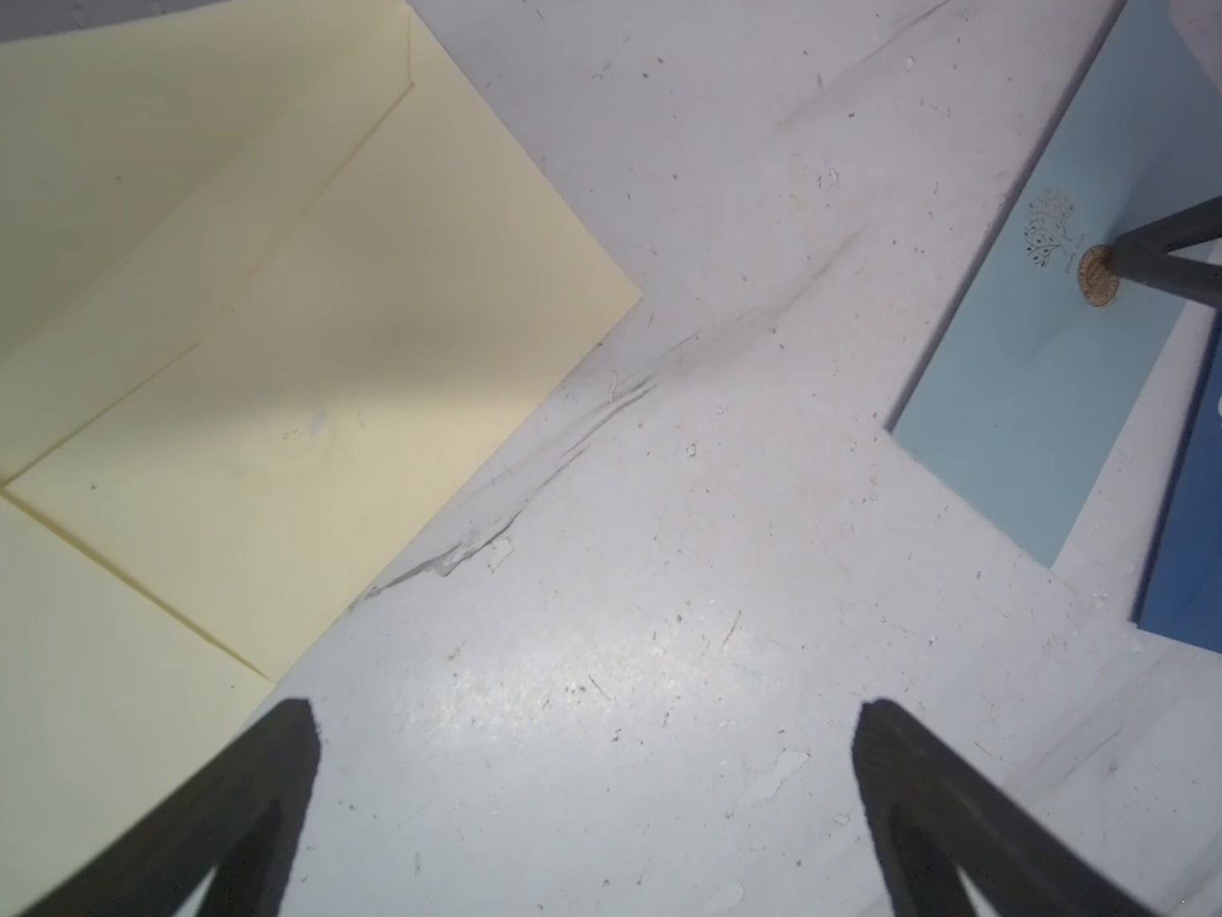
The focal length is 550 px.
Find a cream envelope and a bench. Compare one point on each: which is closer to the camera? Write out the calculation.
Cream envelope: at (331, 320), depth ≈ 16.9 cm
Bench: at (670, 490), depth ≈ 20.2 cm
Depths: 16.9 < 20.2
Answer: cream envelope
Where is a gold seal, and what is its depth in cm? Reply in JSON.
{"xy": [1092, 282], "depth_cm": 24.6}
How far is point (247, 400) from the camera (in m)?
0.165
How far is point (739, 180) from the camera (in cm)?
20.0
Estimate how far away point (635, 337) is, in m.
0.195
